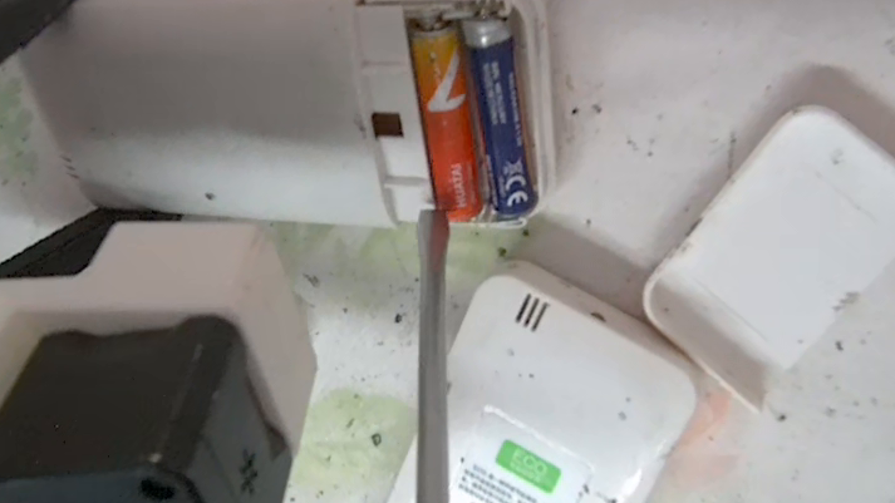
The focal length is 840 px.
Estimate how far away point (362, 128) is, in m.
0.181
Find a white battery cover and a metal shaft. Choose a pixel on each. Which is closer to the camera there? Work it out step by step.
White battery cover: pixel (792, 241), depth ≈ 18.2 cm
Metal shaft: pixel (431, 385), depth ≈ 13.6 cm
Depths: 13.6 < 18.2
Closer to the camera: metal shaft
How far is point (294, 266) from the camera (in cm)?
22.8
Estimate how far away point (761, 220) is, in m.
0.183
